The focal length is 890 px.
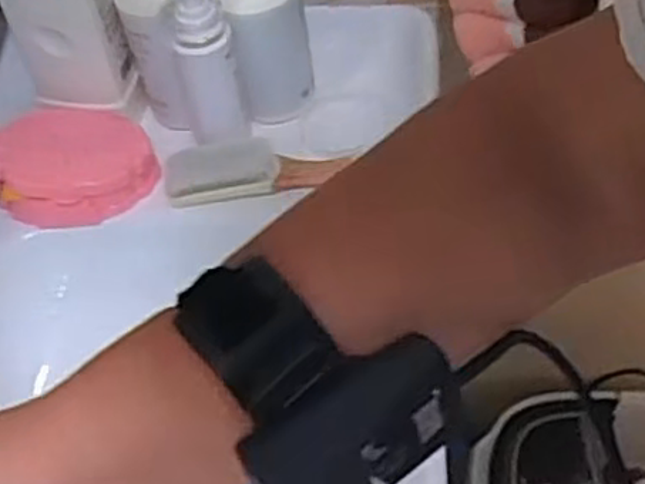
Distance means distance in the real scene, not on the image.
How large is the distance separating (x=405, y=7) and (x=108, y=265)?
335 mm

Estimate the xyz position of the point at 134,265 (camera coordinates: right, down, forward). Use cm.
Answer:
(-15.3, 1.8, 72.9)

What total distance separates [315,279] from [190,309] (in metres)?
0.046

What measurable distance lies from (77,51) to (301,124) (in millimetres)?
192

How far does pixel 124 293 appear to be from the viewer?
73.5 centimetres

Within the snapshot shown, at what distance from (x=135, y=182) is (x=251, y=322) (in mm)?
420

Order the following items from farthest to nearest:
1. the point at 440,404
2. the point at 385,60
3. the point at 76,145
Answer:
the point at 385,60, the point at 76,145, the point at 440,404

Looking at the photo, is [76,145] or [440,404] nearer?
[440,404]

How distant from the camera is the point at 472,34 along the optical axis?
720mm

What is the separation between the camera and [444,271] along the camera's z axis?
30.7cm

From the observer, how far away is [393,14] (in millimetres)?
767

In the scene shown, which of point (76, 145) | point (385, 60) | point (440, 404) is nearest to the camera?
point (440, 404)

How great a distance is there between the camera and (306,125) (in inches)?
29.39

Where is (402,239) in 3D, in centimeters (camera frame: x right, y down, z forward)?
(2.7, -0.1, 30.4)

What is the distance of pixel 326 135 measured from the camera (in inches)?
29.77

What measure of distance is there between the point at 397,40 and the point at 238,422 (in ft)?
1.748

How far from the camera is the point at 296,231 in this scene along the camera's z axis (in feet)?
1.030

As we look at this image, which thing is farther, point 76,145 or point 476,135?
point 76,145

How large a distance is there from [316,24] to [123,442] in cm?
53.0

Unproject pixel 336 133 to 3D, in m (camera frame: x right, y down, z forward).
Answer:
(0.012, -0.094, 0.759)

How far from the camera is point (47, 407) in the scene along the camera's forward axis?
290 mm

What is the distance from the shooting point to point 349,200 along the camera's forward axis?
0.315 meters

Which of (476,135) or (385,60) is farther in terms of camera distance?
(385,60)
